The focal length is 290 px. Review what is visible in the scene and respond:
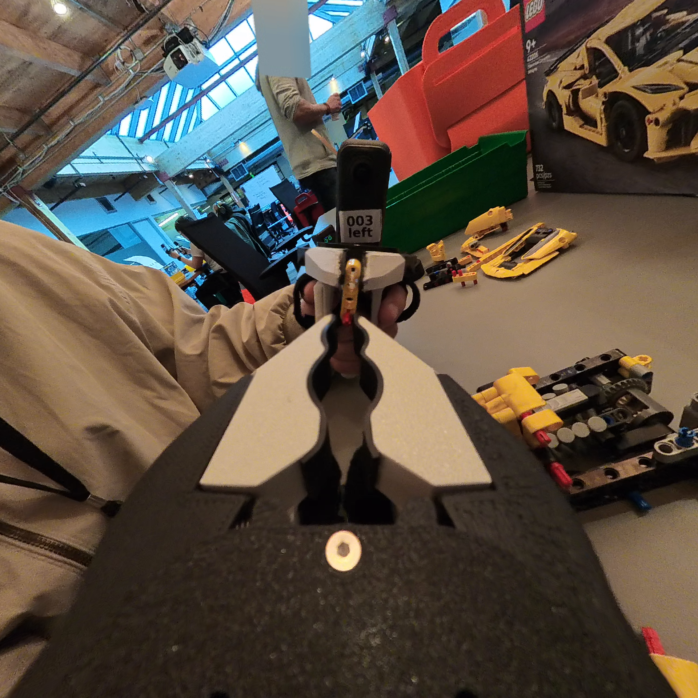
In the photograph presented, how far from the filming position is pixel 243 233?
3397mm

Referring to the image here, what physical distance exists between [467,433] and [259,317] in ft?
1.126

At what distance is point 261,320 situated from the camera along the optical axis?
37.5 centimetres

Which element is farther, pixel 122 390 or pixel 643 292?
pixel 122 390

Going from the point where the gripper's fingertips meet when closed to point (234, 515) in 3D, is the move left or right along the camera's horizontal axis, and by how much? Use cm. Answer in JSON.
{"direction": "left", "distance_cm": 2.2}

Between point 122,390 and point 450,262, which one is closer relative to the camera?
point 122,390

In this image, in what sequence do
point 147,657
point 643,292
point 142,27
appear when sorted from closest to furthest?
point 147,657 < point 643,292 < point 142,27

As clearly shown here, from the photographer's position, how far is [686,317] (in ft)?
0.707

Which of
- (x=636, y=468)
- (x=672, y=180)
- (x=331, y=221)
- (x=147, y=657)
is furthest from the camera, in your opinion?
(x=331, y=221)

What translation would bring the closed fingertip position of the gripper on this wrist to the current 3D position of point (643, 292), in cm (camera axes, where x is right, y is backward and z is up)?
(25.4, -9.9, 3.3)

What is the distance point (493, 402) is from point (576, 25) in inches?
19.06

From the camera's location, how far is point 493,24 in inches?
22.20

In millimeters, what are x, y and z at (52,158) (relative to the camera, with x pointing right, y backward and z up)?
(-4195, -4139, 2690)

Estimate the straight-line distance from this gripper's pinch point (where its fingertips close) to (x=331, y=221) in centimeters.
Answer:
144.2

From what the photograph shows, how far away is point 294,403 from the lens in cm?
8.5

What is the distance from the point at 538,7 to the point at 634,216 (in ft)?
0.984

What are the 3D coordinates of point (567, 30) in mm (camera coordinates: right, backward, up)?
(264, -354, 385)

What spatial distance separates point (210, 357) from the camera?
39.5 cm

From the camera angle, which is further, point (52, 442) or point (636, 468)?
point (52, 442)

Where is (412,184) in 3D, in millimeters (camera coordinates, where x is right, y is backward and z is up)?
(148, -686, 386)

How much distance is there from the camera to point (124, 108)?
13.021 feet

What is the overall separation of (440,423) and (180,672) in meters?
0.065

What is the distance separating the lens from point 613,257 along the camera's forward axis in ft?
0.991

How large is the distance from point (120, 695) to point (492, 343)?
0.309 meters

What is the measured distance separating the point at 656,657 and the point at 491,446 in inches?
5.00

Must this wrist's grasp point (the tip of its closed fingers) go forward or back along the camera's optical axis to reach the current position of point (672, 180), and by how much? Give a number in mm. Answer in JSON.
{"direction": "forward", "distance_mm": 171}

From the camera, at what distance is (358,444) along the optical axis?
271 millimetres
